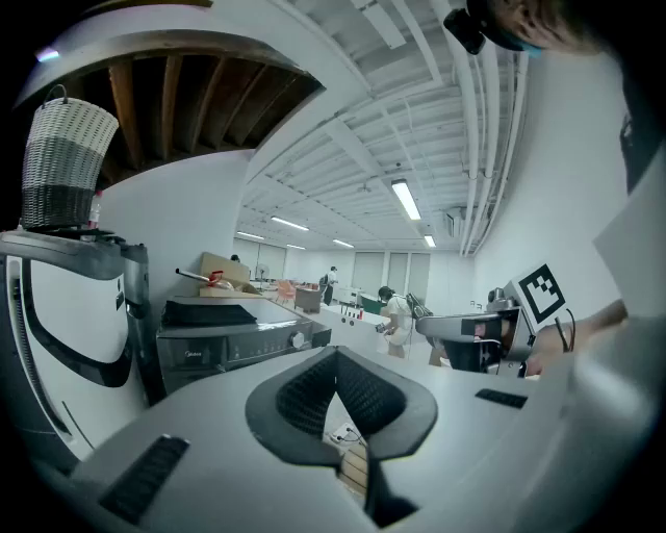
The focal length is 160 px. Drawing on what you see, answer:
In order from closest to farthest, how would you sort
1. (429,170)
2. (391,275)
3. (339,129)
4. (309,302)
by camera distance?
(339,129)
(429,170)
(309,302)
(391,275)

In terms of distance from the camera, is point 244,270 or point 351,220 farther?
point 351,220

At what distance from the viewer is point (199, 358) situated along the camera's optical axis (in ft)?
1.132

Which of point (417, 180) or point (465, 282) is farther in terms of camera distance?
point (465, 282)

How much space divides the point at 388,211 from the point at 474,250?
3.363 meters

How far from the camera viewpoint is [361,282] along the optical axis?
603.6cm

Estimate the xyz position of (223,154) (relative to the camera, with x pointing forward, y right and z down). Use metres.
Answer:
(1.374, -1.285, -1.335)

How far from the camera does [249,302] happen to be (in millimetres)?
861

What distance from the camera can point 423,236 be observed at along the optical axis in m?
4.175

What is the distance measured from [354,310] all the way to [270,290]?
4.130m

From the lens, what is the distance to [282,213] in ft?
13.741

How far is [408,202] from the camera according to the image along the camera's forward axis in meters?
2.127

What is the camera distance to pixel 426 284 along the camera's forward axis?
5.035 meters

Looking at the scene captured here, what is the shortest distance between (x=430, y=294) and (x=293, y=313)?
5469 millimetres

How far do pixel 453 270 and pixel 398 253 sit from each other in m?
2.042

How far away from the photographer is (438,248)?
4.859 metres

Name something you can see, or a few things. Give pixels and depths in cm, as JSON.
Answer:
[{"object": "machine", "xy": [234, 337], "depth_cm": 43.5}]

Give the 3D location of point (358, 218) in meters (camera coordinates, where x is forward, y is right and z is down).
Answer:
(4.005, 0.668, -1.331)
